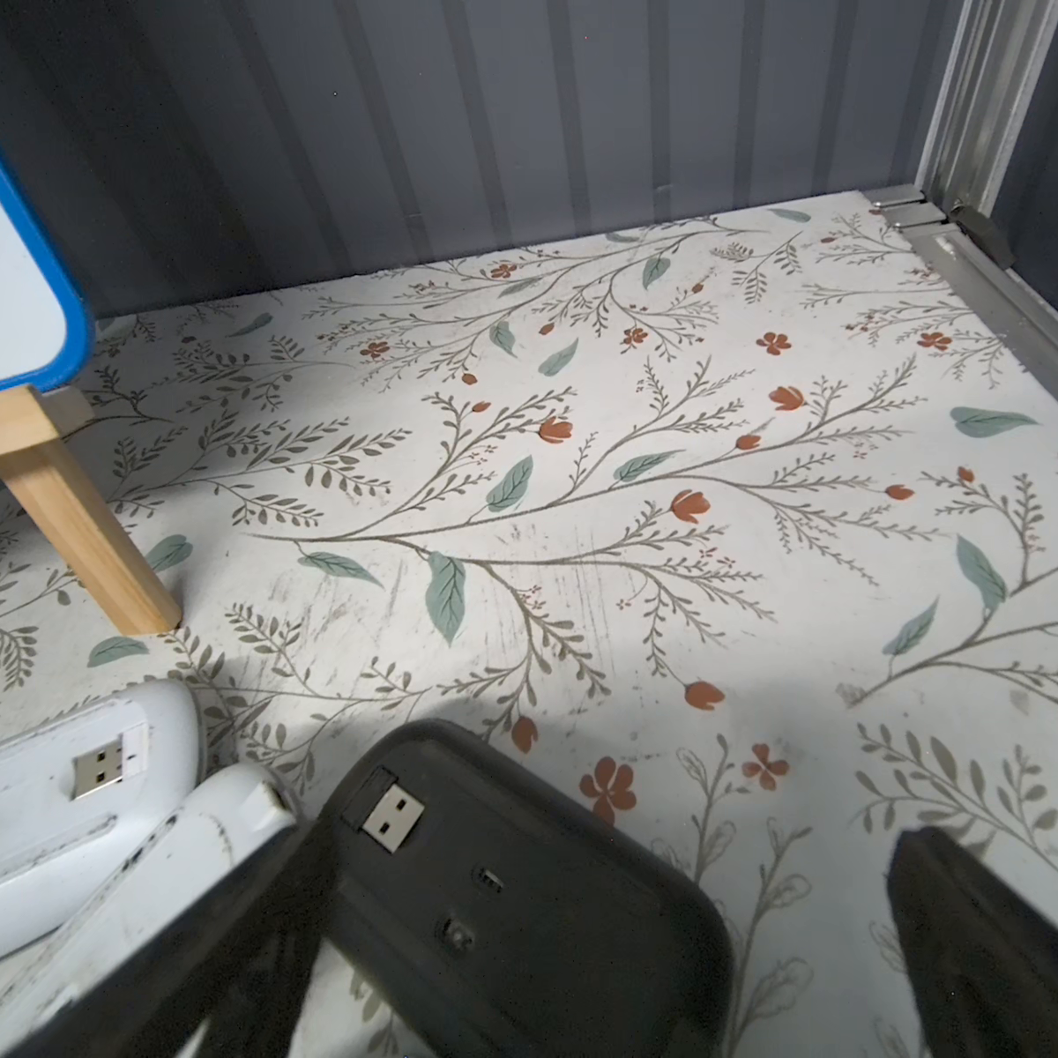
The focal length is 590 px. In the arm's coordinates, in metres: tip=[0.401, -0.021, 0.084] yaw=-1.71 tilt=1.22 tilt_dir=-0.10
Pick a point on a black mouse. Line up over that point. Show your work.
Black mouse: at (529, 917)
Going straight down, the gripper lands at: (637, 927)
Gap right in the image: about -0.025 m
Gap up in the image: about 0.003 m
Image right, in the arm's axes = (cos(yaw), sin(yaw)) = (cos(-1.71), sin(-1.71)) = (-0.139, -0.990)
Image up, in the arm's axes = (-sin(yaw), cos(yaw)) = (0.990, -0.139)
Move = gap right * image right + gap up * image up = -0.025 * (-0.139, -0.990) + 0.003 * (0.990, -0.139) = (0.006, 0.024) m
New position = tip + move = (0.401, -0.021) + (0.006, 0.024) = (0.407, 0.003) m
Length of the move = sqrt(0.006^2 + 0.024^2) = 0.025 m
Lined up already (within 0.02 m)? 0.025 >= 0.02, so no
